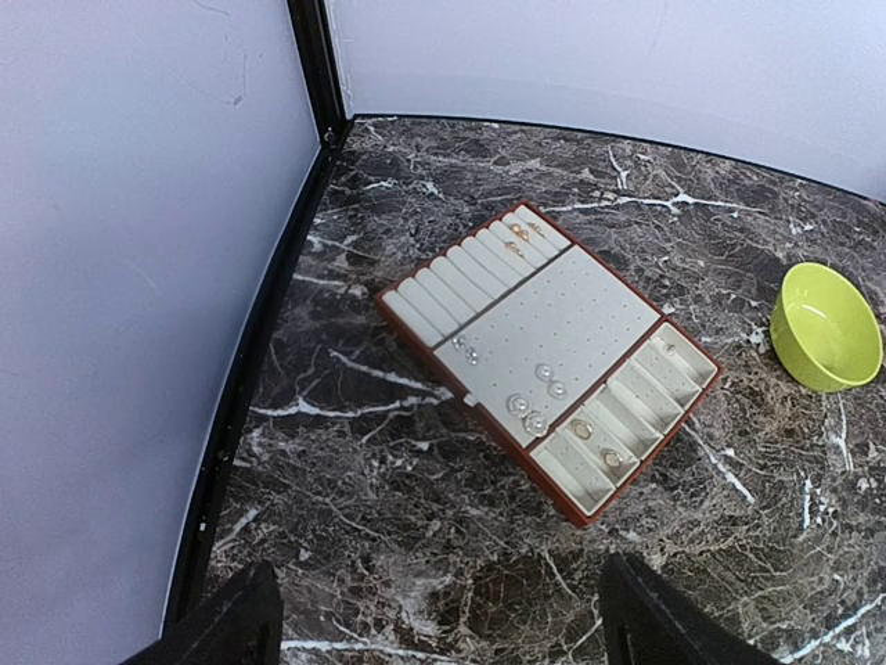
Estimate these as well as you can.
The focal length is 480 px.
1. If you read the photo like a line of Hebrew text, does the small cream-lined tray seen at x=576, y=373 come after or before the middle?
before
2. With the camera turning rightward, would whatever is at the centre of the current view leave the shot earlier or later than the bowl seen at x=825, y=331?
earlier
